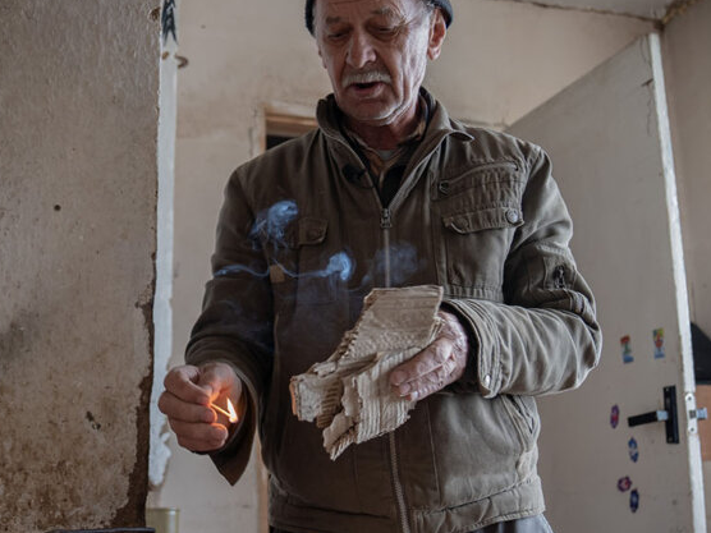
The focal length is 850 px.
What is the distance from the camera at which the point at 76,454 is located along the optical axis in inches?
57.1

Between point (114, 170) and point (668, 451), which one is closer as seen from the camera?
point (114, 170)

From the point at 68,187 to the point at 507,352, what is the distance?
85 cm

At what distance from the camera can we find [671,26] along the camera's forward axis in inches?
214

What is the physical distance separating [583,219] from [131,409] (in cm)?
289

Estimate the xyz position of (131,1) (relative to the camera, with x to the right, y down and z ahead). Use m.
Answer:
(-0.45, -0.53, 1.64)

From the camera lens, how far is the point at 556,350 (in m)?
1.60

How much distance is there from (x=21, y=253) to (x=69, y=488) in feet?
1.42

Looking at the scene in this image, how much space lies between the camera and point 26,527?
1.40m

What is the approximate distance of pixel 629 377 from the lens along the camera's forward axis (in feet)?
11.6

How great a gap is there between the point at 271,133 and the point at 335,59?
9.51 ft

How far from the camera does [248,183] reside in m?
1.92

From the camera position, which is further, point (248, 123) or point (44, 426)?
point (248, 123)

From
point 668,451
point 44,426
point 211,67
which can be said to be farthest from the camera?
point 211,67

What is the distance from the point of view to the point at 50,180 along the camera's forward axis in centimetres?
152

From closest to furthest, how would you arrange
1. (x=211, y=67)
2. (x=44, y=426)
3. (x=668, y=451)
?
1. (x=44, y=426)
2. (x=668, y=451)
3. (x=211, y=67)

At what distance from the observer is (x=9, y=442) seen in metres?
1.42

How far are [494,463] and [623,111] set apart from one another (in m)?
2.46

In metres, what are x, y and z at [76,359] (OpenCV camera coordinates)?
(-0.51, 0.17, 1.49)

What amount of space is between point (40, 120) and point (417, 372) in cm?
85

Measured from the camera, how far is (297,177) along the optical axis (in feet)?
6.16

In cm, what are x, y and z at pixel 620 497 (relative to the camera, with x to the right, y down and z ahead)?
(104, 92, 352)
